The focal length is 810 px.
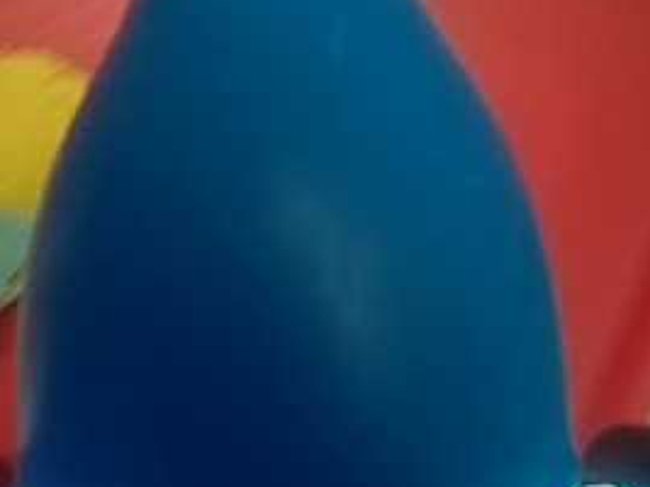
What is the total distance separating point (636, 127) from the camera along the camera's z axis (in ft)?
0.89

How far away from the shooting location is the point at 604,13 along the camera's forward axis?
0.26 m

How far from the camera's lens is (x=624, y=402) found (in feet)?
0.93

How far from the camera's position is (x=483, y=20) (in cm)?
25.4

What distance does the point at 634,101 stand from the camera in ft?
0.88

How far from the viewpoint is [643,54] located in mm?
266

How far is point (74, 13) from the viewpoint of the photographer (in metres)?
0.23

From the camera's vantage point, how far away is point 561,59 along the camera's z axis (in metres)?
0.26

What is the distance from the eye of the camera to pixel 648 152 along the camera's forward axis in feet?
0.90
